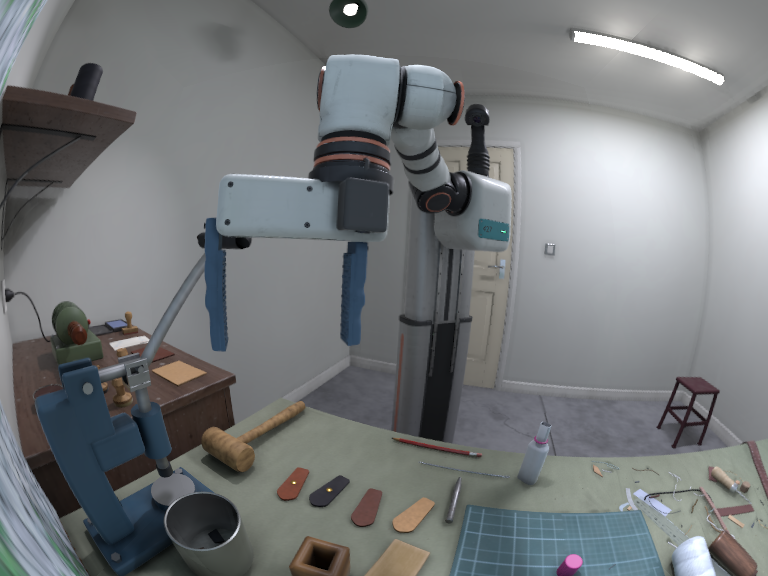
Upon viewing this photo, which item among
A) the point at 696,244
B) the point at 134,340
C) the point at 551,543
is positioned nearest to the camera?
the point at 551,543

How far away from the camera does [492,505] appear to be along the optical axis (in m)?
0.338

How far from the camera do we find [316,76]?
1.704m

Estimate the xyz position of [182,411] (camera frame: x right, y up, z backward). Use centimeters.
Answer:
(-38.6, -23.7, -44.3)

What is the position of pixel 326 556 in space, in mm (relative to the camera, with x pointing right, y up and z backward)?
(-61, -283, -218)

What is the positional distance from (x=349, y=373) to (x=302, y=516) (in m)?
2.273

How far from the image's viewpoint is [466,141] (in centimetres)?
215.4

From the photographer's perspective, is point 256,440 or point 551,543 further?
point 256,440

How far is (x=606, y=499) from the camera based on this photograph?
292 mm

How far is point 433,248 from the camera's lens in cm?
86.0

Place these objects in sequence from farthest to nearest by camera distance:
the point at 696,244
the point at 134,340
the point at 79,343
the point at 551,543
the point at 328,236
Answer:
the point at 696,244 > the point at 134,340 > the point at 79,343 > the point at 551,543 > the point at 328,236

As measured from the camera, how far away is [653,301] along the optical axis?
1.721m

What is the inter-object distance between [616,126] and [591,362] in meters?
1.997

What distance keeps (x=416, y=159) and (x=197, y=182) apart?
1.056m

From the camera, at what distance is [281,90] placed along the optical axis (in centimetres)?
143.1

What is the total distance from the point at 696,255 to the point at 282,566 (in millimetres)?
3133

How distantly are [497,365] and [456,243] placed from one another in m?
1.834

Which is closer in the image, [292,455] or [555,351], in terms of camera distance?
[292,455]

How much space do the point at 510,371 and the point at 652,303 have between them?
1383 millimetres

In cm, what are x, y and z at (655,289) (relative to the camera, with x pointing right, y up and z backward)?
(222.3, -1.2, -170.7)

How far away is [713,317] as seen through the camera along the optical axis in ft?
4.411

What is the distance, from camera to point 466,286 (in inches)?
36.69

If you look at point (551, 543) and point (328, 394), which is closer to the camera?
point (551, 543)
